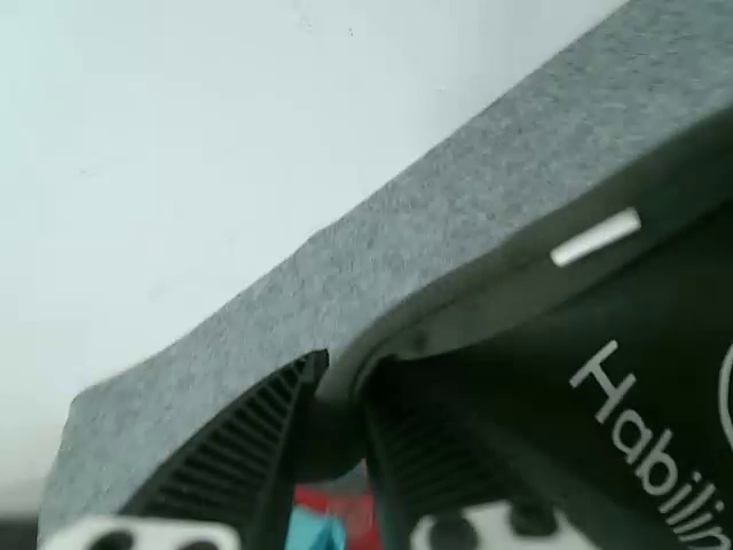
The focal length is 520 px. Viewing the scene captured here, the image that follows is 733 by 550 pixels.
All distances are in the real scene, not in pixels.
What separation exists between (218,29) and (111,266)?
22.5 cm

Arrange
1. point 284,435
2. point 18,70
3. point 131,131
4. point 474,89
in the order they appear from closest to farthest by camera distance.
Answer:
point 284,435 → point 18,70 → point 131,131 → point 474,89

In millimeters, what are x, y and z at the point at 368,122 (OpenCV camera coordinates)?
(3, -126, 425)

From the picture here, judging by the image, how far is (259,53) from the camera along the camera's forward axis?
0.364 meters

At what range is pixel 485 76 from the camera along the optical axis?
1.396ft

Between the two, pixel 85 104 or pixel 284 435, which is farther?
pixel 85 104

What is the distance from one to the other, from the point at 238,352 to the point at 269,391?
1.235ft

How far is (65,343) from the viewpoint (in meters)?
0.498

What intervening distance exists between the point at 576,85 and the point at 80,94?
1.177 feet

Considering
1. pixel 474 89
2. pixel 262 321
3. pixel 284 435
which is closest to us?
pixel 284 435

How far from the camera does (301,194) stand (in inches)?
17.95

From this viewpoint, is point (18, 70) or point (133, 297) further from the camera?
point (133, 297)

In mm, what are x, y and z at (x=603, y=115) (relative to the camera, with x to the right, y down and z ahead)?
(172, -116, 374)

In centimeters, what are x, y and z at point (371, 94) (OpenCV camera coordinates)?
(0.6, -14.3, 40.9)

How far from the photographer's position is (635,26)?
0.395 metres

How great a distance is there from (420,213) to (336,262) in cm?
8.8

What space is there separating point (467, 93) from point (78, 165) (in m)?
0.309

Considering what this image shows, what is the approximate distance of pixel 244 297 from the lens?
50.9 cm

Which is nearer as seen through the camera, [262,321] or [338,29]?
[338,29]

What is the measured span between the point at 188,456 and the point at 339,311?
0.336 meters

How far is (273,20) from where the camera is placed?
352 mm

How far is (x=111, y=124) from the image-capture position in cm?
36.7

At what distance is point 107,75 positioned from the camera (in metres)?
0.345
